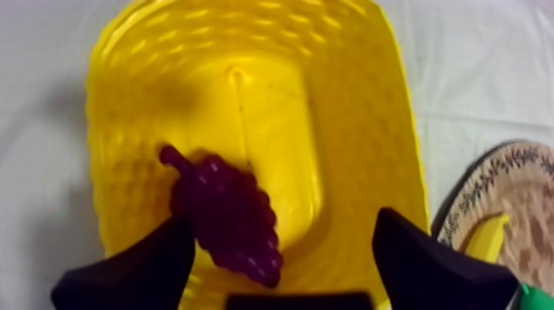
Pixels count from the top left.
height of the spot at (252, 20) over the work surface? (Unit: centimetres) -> 5.3
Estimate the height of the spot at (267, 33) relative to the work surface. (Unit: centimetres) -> 3.6
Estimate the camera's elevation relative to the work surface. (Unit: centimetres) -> 28.1
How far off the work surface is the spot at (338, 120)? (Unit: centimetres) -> 3.2
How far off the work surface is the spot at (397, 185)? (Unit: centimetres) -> 9.0
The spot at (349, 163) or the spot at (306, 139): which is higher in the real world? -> spot at (349, 163)
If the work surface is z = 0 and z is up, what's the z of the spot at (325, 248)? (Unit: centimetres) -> 1.5
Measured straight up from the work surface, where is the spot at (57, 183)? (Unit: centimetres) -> 0.0
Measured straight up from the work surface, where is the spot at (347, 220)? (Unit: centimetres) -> 2.8
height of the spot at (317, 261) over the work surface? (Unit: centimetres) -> 1.7
